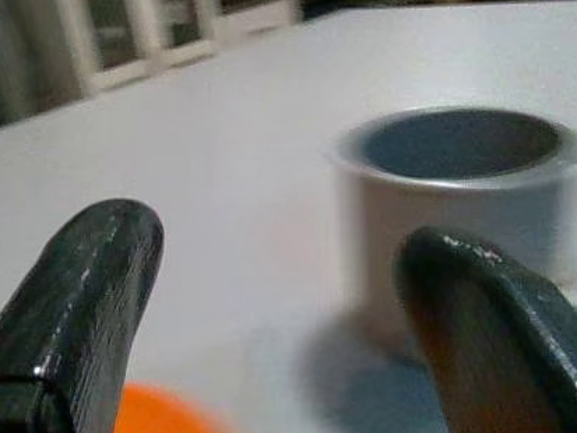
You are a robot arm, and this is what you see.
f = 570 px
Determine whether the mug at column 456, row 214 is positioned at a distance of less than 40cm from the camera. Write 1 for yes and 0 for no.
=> 1
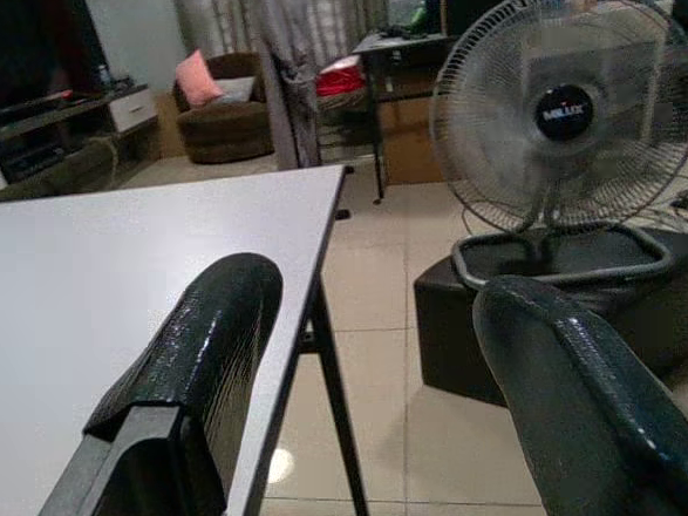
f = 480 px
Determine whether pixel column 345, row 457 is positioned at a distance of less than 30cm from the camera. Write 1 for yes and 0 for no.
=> 0
